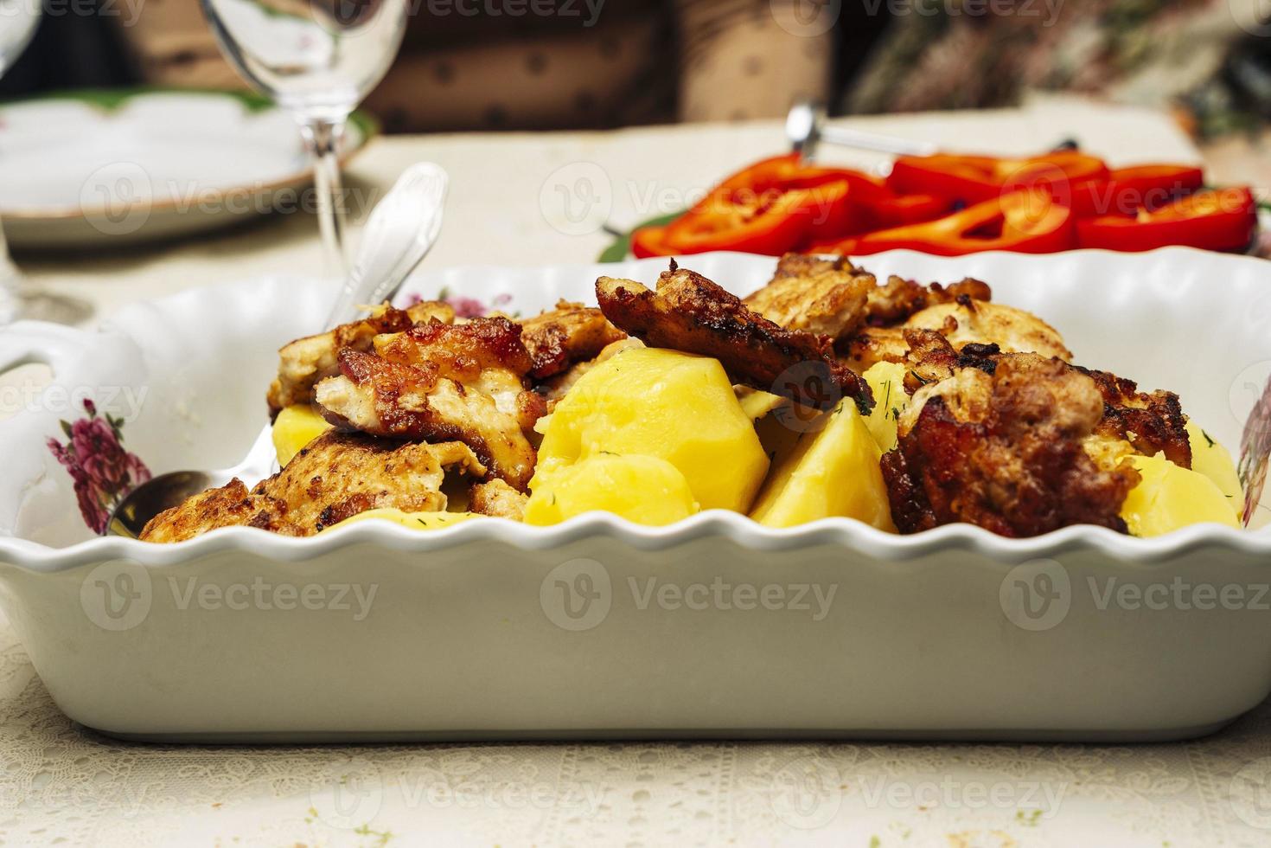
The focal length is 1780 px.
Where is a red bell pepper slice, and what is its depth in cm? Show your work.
Location: (979, 229)
Edge pixels: (821, 249), (1070, 219)
Size in pixels = √((1070 − 821)² + (249 − 219)²) = 251 px
Real size ≈ 9.2 cm
Depth = focal length × real size / size in pixels = 1780 × 9.2 / 251 = 65.2 cm
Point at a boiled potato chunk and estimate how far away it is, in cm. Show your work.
Location: (660, 424)
Edge pixels: (561, 401), (767, 457)
Size in pixels = √((767 − 561)² + (457 − 401)²) = 213 px
Real size ≈ 5.1 cm
Depth = focal length × real size / size in pixels = 1780 × 5.1 / 213 = 42.6 cm
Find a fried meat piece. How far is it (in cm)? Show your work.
Location: (324, 488)
Edge pixels: (141, 534), (475, 455)
Size in pixels = √((475 − 141)² + (534 − 455)²) = 343 px
Real size ≈ 8.5 cm
Depth = focal length × real size / size in pixels = 1780 × 8.5 / 343 = 44.1 cm
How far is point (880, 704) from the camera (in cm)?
41.6
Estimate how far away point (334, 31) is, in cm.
64.8
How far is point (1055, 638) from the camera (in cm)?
40.4
